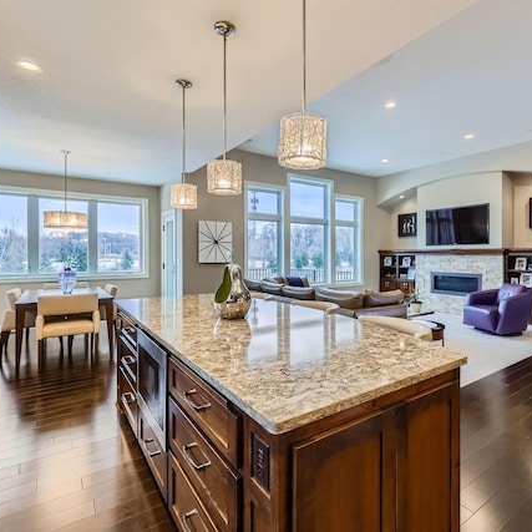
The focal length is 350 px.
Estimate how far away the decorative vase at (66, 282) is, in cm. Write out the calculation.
Edges: (67, 266), (67, 294)
Actual size ≈ 38.6 cm
Size in pixels = 294 − 266 = 28 px
Depth = focal length × actual size / size in pixels = 350 × 38.6 / 28 = 482.5 cm
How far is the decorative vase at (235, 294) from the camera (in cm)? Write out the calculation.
Edges: (239, 265), (221, 318)
Actual size ≈ 34.3 cm
Size in pixels = √((239 − 221)² + (318 − 265)²) = 56 px
Depth = focal length × actual size / size in pixels = 350 × 34.3 / 56 = 214.4 cm
